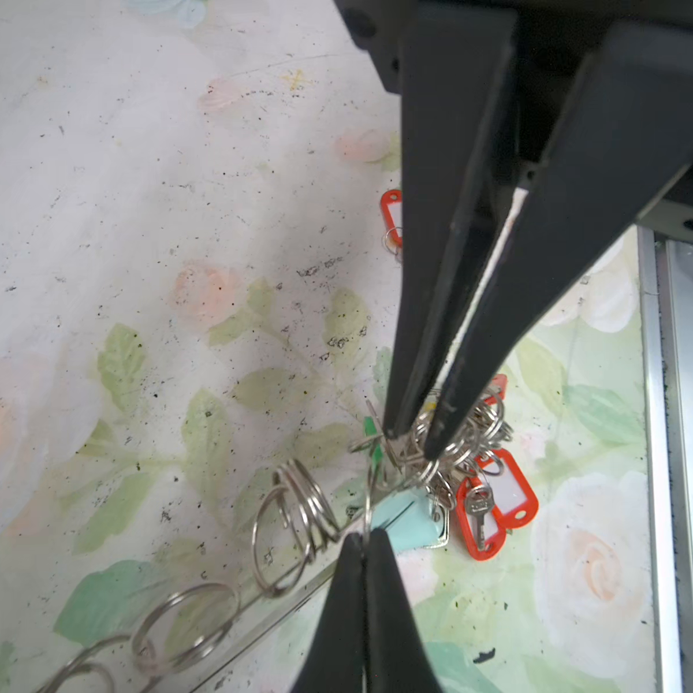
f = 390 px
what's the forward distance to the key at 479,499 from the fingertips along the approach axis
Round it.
8 centimetres

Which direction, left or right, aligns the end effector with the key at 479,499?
right

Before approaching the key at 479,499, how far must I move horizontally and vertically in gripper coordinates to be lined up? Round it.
6 centimetres to the right / 8 centimetres down

